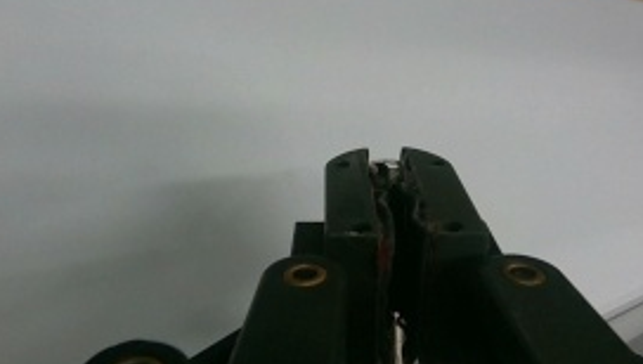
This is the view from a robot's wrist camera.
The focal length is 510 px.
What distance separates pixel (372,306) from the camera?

8.0cm

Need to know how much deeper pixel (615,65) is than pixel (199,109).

14.4cm

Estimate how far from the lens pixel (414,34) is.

20.6cm

